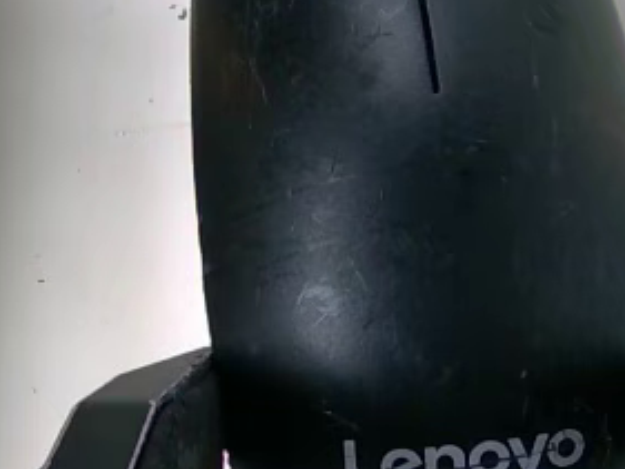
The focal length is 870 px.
The spot at <118, 58> and the spot at <385, 87>: which one is nearer to the camera? Answer: The spot at <385, 87>.
The spot at <147, 250> and the mouse cover at <425, 214>: which one is nearer to the camera? Answer: The mouse cover at <425, 214>.
From the camera, how far is the spot at <606, 383>? Answer: 9.4 cm.
